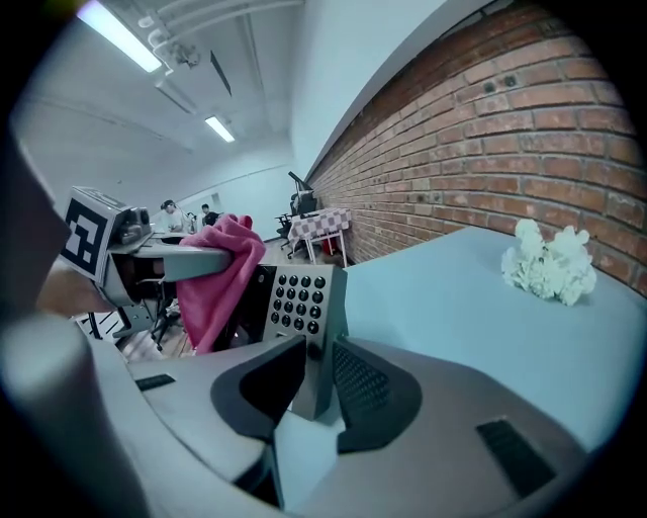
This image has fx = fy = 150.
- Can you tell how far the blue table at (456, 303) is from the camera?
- 16.9 cm
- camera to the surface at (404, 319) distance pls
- 17.8 cm
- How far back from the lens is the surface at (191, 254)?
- 12.1 cm
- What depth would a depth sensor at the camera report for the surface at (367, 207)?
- 113.9 cm
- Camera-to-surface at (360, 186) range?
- 113.9 cm
